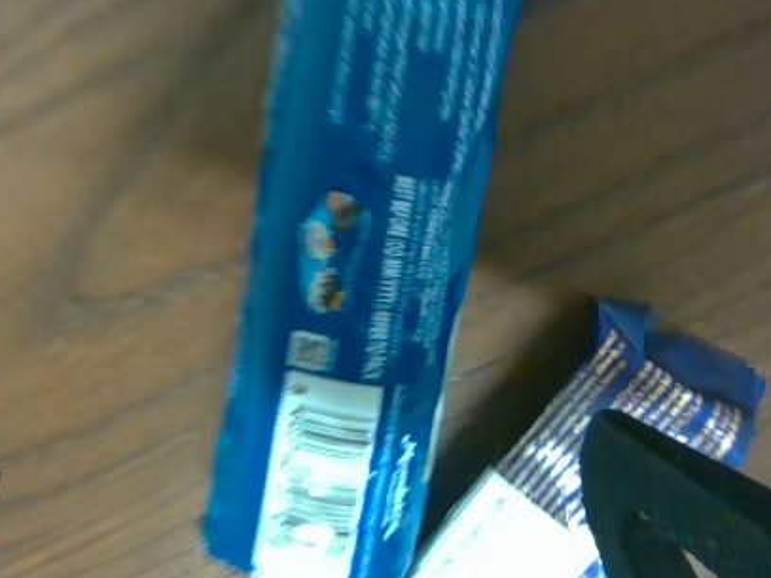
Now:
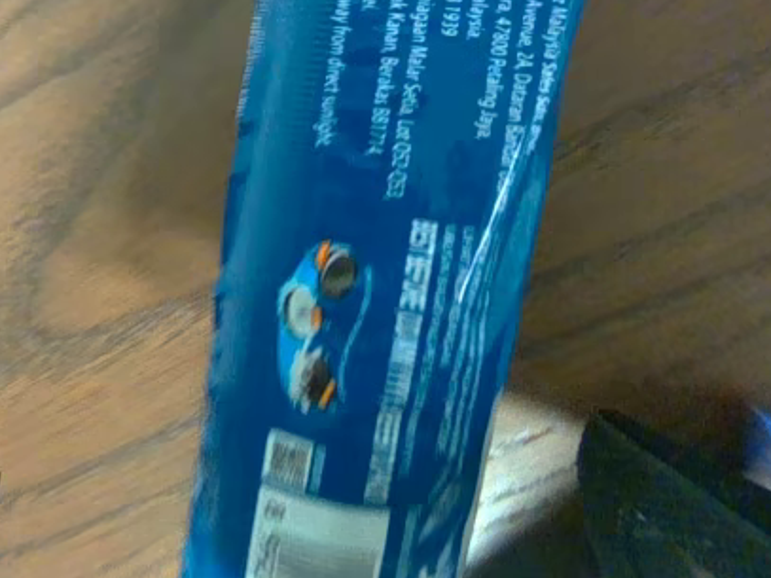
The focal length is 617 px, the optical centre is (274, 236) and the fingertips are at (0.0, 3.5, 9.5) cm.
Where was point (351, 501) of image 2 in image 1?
[355, 380]
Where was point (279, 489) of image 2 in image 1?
[302, 374]
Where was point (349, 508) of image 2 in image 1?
[353, 386]
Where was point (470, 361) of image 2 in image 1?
[439, 275]
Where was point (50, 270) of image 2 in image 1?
[91, 244]
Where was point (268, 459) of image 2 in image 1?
[293, 352]
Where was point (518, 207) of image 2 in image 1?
[472, 168]
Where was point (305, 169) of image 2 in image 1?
[321, 143]
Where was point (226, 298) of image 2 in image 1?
[260, 239]
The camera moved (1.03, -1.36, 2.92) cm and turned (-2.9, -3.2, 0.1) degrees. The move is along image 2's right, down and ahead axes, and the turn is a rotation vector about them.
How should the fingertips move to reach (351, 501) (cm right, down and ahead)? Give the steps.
In image 1: (355, 380)
Lens distortion: small
With the camera's turn undone = (355, 380) rotated by (2.9, 3.2, -0.1) degrees = (390, 348)
Parallax in y = 348 − 501 = -153 px
Pixels from centre = 348 − 236 = 112 px
Depth = (focal length × move down − pixels from centre × move ahead) / parallax = (617 × (-1.36) − 112 × 2.92) / (-153) = (-839.12 − 327.04) / (-153) = -1166.16 / (-153) = 7.6 cm
Right of the camera = (x − centre x) × depth / focal length = (351 − 274) × 7.6 / 617 = 0.9 cm
Down from the camera = (y − centre y) × depth / focal length = (501 − 236) × 7.6 / 617 = 3.3 cm
From the fingertips = (right, down, depth) − fingertips = (0.9, 3.3, 7.6) − (0.0, 3.5, 9.5) = (0.9, -0.2, -1.9) cm
Would the fingertips close on that exact spot? yes
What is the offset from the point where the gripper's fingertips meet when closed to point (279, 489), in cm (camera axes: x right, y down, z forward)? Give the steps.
In image 1: (302, 374)
Lens distortion: small
With the camera's turn undone = (302, 374) rotated by (2.9, 3.2, -0.1) degrees = (336, 342)
Parallax in y = 342 − 489 = -147 px
Pixels from centre = 342 − 236 = 106 px
Depth = (focal length × move down − pixels from centre × move ahead) / parallax = (617 × (-1.36) − 106 × 2.92) / (-147) = (-839.12 − 309.52) / (-147) = -1148.64 / (-147) = 7.8 cm
Right of the camera = (x − centre x) × depth / focal length = (279 − 274) × 7.8 / 617 = 0.1 cm
Down from the camera = (y − centre y) × depth / focal length = (489 − 236) × 7.8 / 617 = 3.2 cm
From the fingertips = (right, down, depth) − fingertips = (0.1, 3.2, 7.8) − (0.0, 3.5, 9.5) = (0.1, -0.3, -1.7) cm
Would the fingertips close on that exact spot? yes
